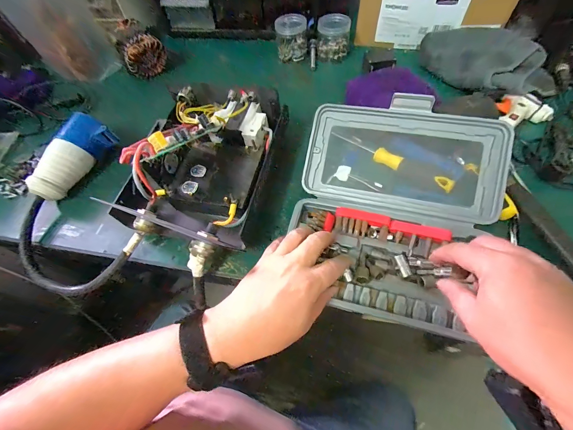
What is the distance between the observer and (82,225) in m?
0.399

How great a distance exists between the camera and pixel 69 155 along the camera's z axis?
0.412 m

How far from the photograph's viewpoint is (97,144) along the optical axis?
1.414 ft

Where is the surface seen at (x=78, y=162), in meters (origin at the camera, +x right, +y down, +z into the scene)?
(-0.322, -0.081, 0.424)

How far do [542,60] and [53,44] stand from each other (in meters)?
0.896

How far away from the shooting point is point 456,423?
85.4cm

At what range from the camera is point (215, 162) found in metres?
0.377

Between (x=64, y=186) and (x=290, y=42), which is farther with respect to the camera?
(x=290, y=42)

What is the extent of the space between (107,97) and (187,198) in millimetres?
355

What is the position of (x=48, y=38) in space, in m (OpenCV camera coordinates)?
(-0.460, -0.341, 0.529)

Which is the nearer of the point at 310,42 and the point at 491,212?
the point at 491,212

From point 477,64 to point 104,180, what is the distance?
2.188 ft

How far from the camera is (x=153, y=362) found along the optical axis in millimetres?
233

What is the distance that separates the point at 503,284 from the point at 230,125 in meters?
0.336

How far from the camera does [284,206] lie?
389 millimetres

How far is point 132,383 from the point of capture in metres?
0.225

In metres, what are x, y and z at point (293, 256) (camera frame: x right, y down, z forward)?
(0.006, 0.040, 0.260)

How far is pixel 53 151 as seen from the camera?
15.61 inches

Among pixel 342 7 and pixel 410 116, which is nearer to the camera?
pixel 410 116

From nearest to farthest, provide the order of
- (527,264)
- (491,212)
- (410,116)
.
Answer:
(527,264)
(491,212)
(410,116)

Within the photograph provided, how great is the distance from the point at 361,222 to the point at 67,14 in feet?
2.293

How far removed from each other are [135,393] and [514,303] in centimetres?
29.1

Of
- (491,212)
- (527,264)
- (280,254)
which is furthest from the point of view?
(491,212)
